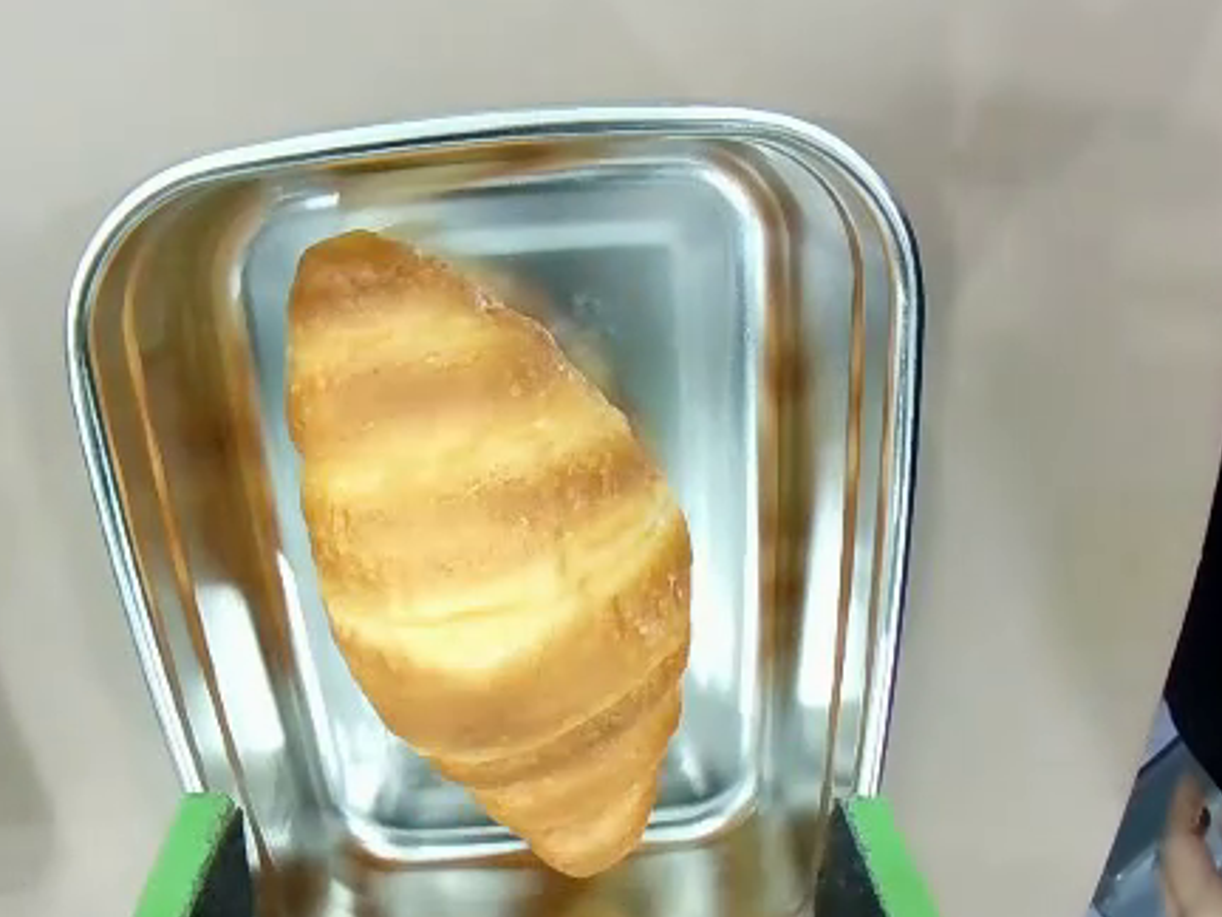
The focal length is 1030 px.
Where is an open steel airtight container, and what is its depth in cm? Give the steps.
Position in the image: (872, 397)
Endpoints: (122, 599), (910, 549)
Size in pixels = sqrt((910 - 122)^2 + (599 - 549)^2) = 790 px
Real size ≈ 12.8 cm
Distance = focal length * real size / size in pixels = 1030 * 12.8 / 790 = 16.7 cm
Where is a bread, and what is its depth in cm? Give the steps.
Position in the image: (490, 581)
Endpoints: (317, 587), (683, 513)
Size in pixels = sqrt((683 - 317)^2 + (587 - 513)^2) = 373 px
Real size ≈ 6.7 cm
Distance = focal length * real size / size in pixels = 1030 * 6.7 / 373 = 18.5 cm
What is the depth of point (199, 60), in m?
0.175
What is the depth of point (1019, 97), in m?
0.180
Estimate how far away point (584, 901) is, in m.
0.235
